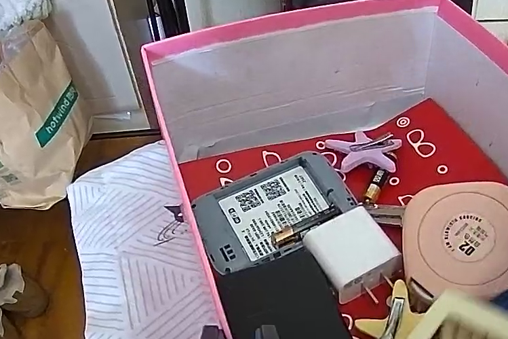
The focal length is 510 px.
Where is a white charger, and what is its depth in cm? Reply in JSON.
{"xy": [351, 248], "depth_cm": 27.6}
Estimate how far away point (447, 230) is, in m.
0.254
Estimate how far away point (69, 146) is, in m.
1.076
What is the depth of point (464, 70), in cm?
30.0
